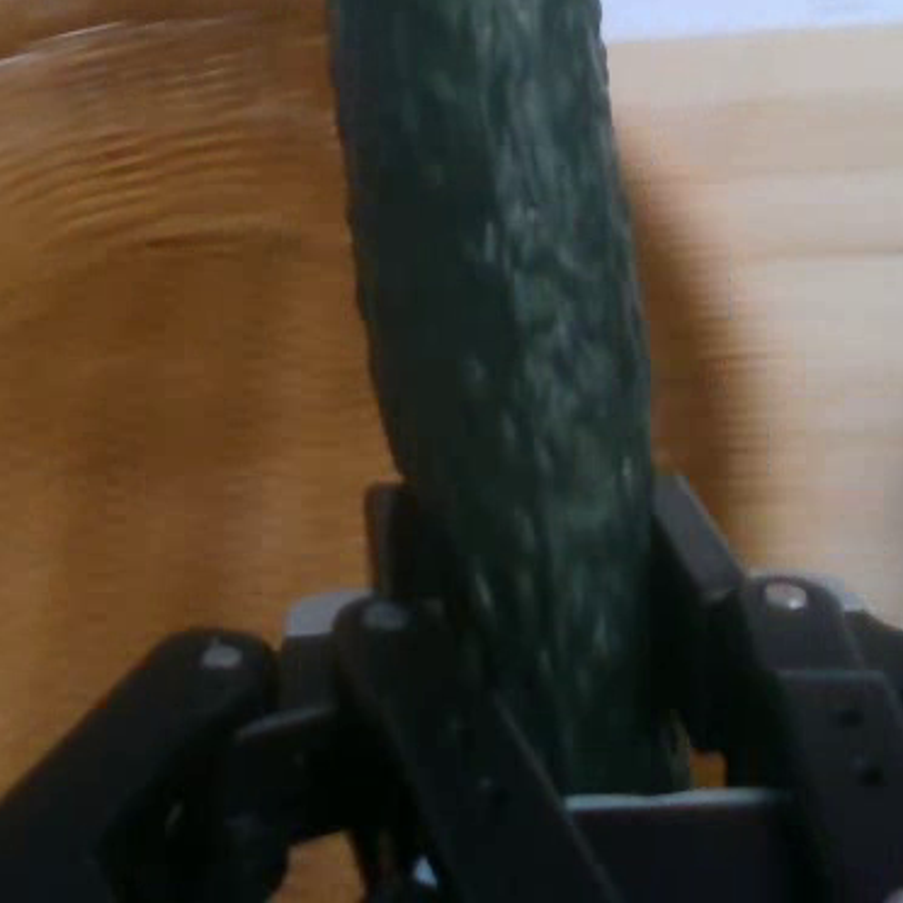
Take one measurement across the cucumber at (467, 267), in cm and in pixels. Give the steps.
Real size: about 3.0 cm
Endpoints: (356, 280), (631, 248)
Apparent size = sqrt((631 - 356)^2 + (280 - 248)^2) = 277 px
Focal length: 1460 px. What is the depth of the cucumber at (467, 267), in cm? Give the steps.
Distance from the camera = focal length * real size / apparent size = 1460 * 3.0 / 277 = 15.8 cm
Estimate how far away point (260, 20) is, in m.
0.388
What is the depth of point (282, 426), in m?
0.384
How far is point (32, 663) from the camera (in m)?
0.370
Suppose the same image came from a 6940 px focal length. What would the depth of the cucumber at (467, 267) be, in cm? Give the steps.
Distance from the camera = focal length * real size / apparent size = 6940 * 3.0 / 277 = 75.2 cm
